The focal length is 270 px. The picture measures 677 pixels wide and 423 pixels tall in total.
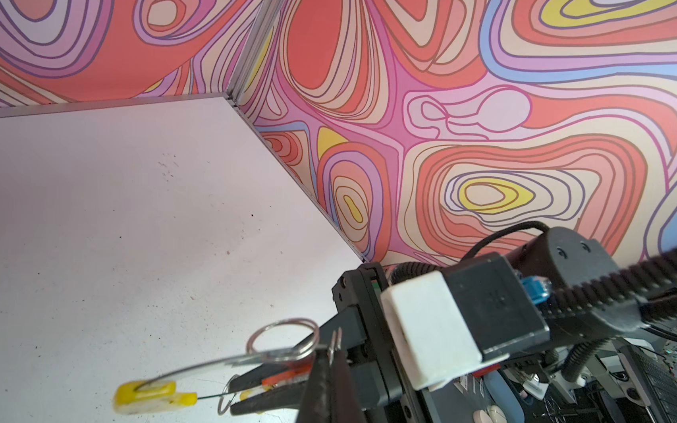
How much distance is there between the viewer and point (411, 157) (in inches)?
27.53

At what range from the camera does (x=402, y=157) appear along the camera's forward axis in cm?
70.9

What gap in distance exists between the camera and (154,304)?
416 mm

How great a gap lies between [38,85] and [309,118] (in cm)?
56.3

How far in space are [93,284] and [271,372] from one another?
40.9cm

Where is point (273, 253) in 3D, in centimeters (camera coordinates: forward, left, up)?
(61.4, 15.2, -9.2)

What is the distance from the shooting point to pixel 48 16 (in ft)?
1.354

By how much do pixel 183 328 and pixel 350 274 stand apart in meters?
0.389

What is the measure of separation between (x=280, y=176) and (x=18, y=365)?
58.4cm

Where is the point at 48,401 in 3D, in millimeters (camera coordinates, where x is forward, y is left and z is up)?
(298, 345, -211)

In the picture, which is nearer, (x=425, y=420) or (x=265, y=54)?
(x=425, y=420)

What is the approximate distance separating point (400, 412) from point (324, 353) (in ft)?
0.343

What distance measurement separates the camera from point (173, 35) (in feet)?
1.938

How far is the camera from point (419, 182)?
0.713 m

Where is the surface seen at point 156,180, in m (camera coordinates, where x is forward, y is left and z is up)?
(0.530, 0.372, 0.059)

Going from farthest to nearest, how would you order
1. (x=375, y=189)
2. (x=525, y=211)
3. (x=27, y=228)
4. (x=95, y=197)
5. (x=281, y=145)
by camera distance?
(x=281, y=145) → (x=375, y=189) → (x=525, y=211) → (x=95, y=197) → (x=27, y=228)

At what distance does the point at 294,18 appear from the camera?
0.707 metres

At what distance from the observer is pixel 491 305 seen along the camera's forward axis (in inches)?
3.49

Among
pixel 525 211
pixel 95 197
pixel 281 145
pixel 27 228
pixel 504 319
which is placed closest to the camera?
pixel 504 319

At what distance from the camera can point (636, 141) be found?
0.512 m

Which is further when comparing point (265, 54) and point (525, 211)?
point (265, 54)

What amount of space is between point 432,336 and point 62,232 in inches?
21.47
